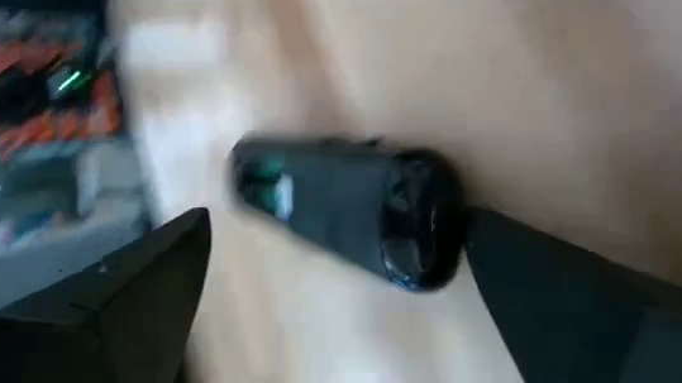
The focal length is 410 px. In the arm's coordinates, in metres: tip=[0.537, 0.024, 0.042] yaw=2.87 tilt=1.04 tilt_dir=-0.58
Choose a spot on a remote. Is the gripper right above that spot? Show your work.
Remote: at (351, 206)
Where the gripper would land: (383, 217)
Gap right in the picture ≈ -0.016 m
Gap up in the picture ≈ 0.001 m
Picture right, in the arm's axes = (cos(yaw), sin(yaw)) = (cos(2.87), sin(2.87)) = (-0.963, 0.268)
Picture up, in the arm's axes = (-sin(yaw), cos(yaw)) = (-0.268, -0.963)
Move = gap right * picture right + gap up * picture up = -0.016 * (-0.963, 0.268) + 0.001 * (-0.268, -0.963) = (0.015, -0.005) m
Target = tip + move = (0.537, 0.024) + (0.015, -0.005) = (0.552, 0.019) m
Distance to move = sqrt(0.015^2 + (-0.005)^2) = 0.016 m
Lined up (within 0.02 m)? 0.016 < 0.02, so yes
